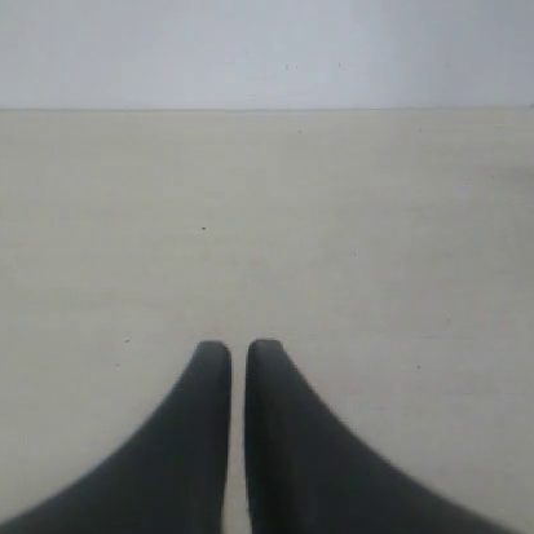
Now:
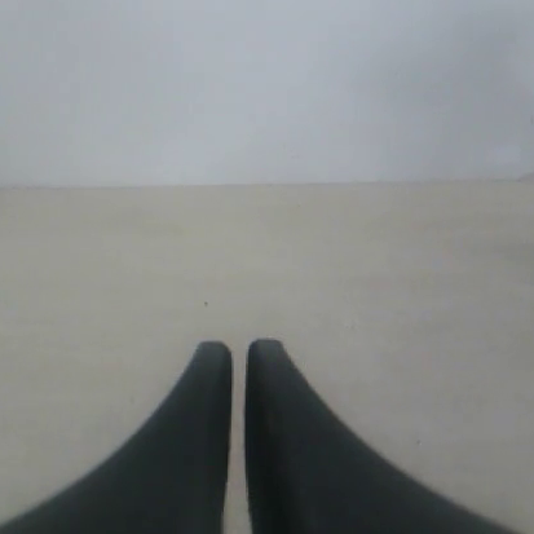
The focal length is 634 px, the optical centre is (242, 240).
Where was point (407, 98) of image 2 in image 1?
[416, 19]
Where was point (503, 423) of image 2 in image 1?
[510, 355]
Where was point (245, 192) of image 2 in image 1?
[243, 120]
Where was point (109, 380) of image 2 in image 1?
[106, 314]
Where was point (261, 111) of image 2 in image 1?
[261, 34]
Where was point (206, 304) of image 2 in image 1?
[205, 236]
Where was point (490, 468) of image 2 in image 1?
[496, 400]
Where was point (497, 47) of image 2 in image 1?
out of view
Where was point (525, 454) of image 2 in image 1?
[532, 386]
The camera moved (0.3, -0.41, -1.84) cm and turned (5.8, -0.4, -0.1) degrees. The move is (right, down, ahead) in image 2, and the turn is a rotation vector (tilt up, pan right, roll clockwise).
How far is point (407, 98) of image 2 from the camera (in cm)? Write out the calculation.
Match in image 1: (416, 19)
Lens distortion: small
Without the rotation = (416, 19) rotated by (-5.8, 0.4, 0.1) degrees = (416, 89)
Shift in x = 416 - 407 = 9 px, too small to triangulate
Depth ≈ 67.6 cm
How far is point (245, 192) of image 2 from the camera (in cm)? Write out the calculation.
Match in image 1: (243, 120)
Lens distortion: small
Without the rotation = (243, 120) rotated by (-5.8, 0.4, 0.1) degrees = (248, 185)
Shift in y = 185 - 192 = -7 px, too small to triangulate
Depth ≈ 70.5 cm
